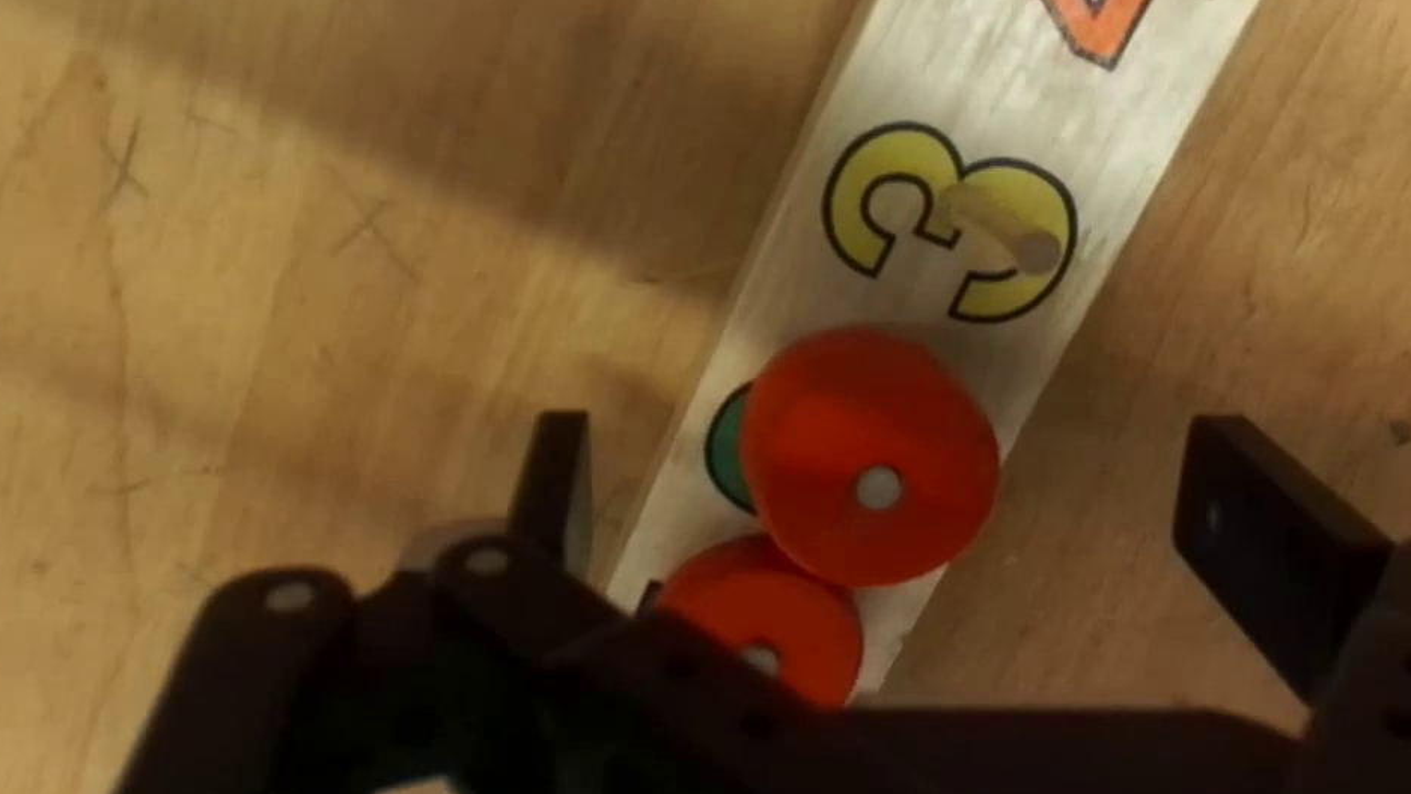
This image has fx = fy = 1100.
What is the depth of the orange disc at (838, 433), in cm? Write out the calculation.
Actual size ≈ 4.0 cm
Edge pixels: (769, 364), (957, 553)
Apparent size = √((957 - 769)² + (553 - 364)²) = 267 px
Depth = focal length · actual size / apparent size = 1100 · 4.0 / 267 = 16.5 cm
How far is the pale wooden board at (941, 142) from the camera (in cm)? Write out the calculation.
Actual size ≈ 5.4 cm
Edge pixels: (827, 81), (1124, 241)
Apparent size = √((1124 - 827)² + (241 - 81)²) = 337 px
Depth = focal length · actual size / apparent size = 1100 · 5.4 / 337 = 17.6 cm
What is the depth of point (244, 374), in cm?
18.8
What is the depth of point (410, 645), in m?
0.110
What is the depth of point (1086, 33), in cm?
16.5
